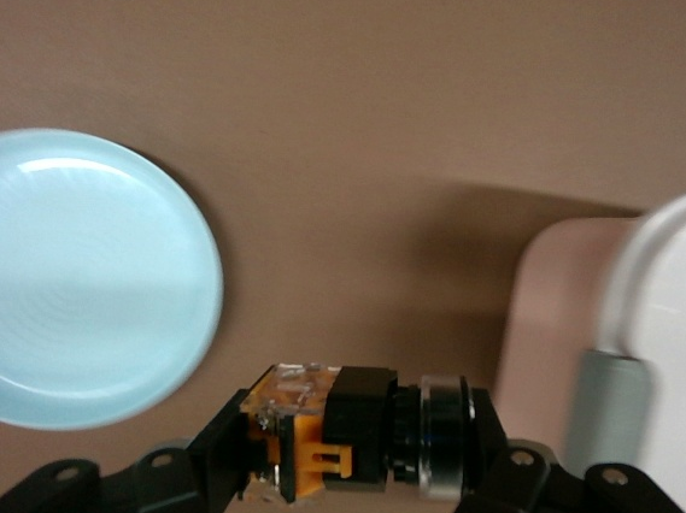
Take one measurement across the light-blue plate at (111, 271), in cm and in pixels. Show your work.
Real size ≈ 18.0 cm
Edge pixels: (111, 142), (111, 422)
Apparent size = 422 − 142 = 280 px
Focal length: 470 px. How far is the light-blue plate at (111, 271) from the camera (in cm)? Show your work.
Depth = focal length × real size ÷ apparent size = 470 × 18.0 ÷ 280 = 30.2 cm
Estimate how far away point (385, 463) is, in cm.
13.4
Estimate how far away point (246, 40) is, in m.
0.305
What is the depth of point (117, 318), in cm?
30.3
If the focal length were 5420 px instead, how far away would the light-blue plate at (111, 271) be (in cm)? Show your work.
Depth = focal length × real size ÷ apparent size = 5420 × 18.0 ÷ 280 = 348.4 cm
